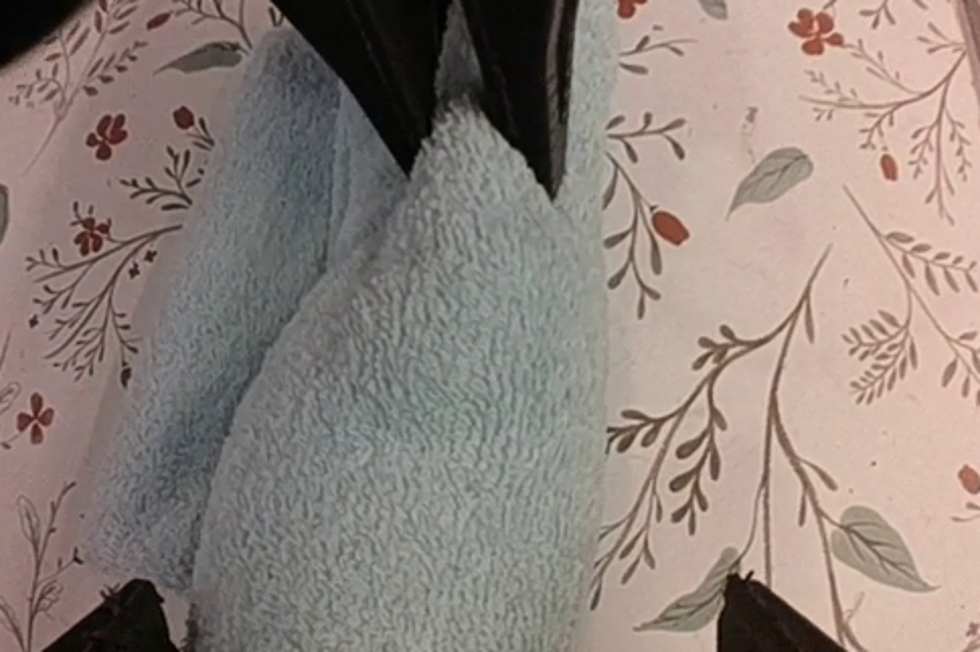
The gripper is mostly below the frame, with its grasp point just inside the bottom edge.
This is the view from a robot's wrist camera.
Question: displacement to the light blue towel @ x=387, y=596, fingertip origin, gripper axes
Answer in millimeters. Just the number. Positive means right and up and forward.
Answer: (-8, +11, -3)

